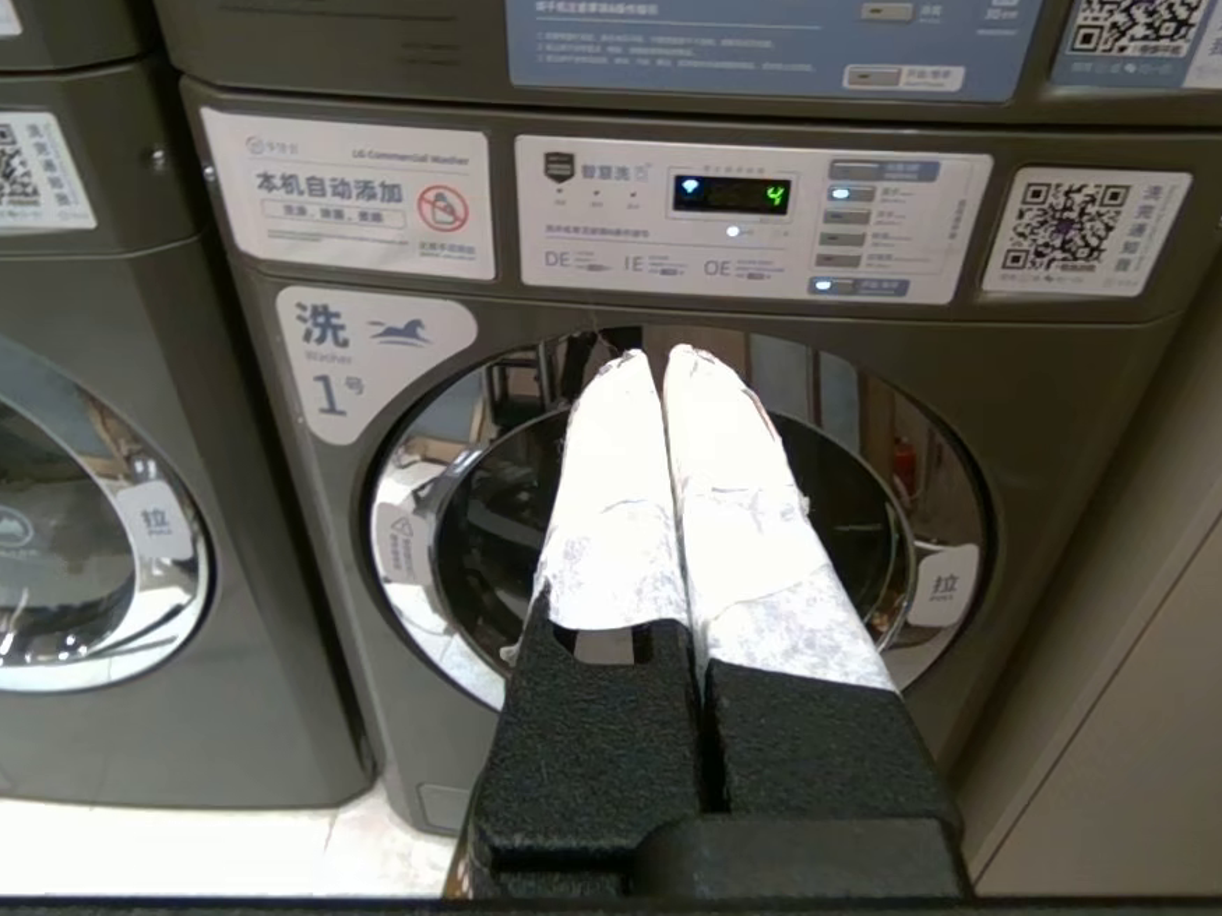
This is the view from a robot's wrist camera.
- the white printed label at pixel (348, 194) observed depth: 23.2 inches.
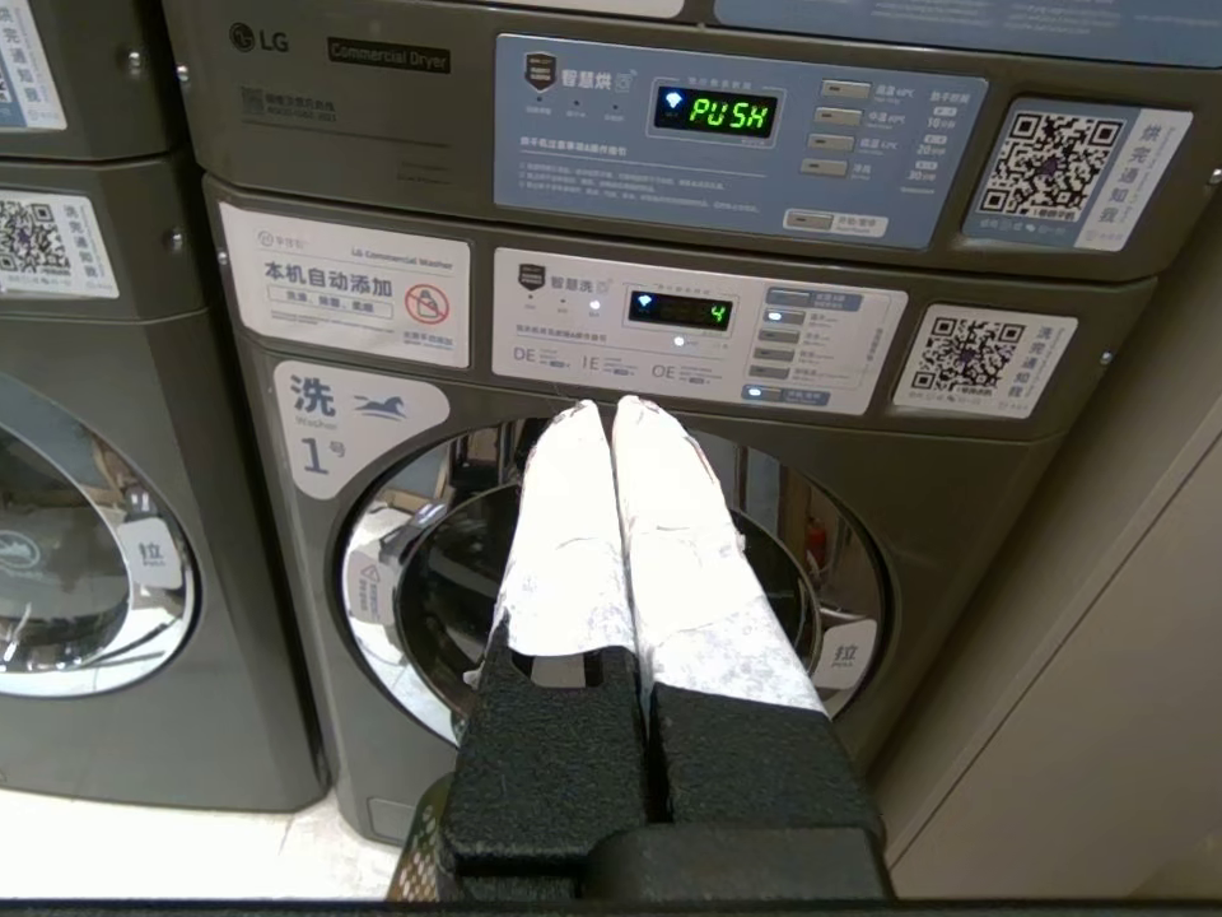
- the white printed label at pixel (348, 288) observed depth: 24.1 inches.
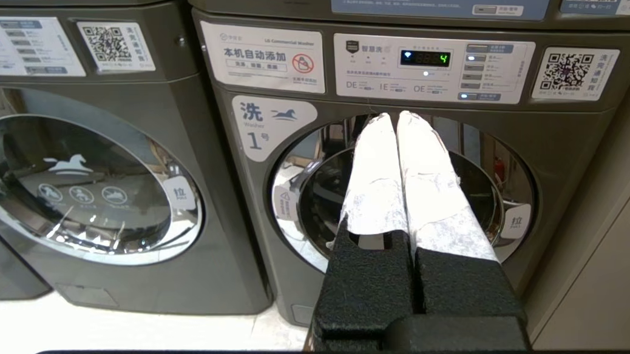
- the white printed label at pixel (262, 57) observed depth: 23.7 inches.
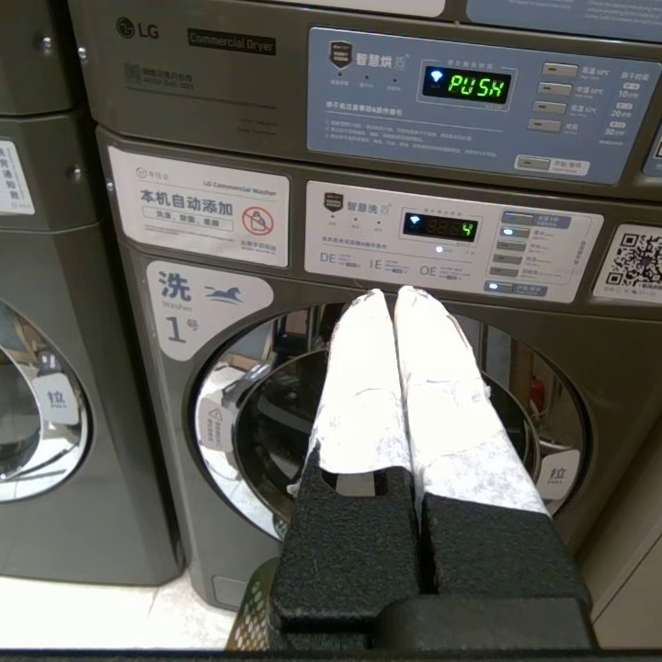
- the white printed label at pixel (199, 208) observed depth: 24.1 inches.
